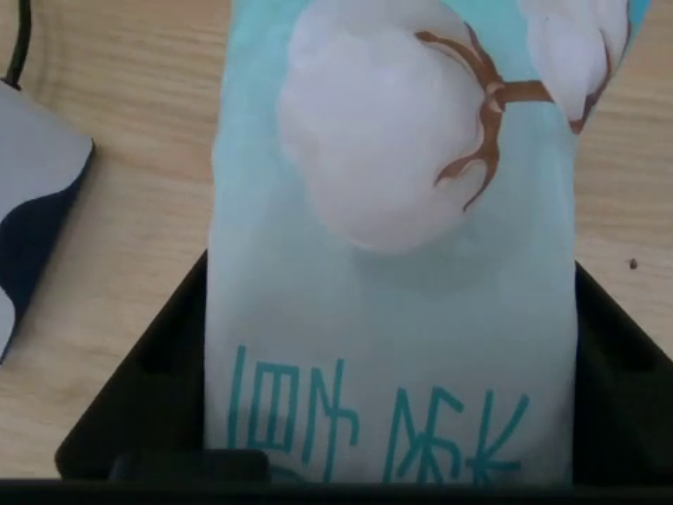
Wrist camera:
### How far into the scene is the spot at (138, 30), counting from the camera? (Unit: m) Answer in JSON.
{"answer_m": 0.238}

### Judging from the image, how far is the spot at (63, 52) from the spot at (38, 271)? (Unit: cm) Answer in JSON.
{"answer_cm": 11.9}

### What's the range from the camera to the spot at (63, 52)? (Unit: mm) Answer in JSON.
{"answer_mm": 240}

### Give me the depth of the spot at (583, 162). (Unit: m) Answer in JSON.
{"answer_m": 0.200}

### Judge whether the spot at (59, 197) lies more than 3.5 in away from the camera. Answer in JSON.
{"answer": true}

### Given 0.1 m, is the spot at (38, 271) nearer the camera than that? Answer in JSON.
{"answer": false}

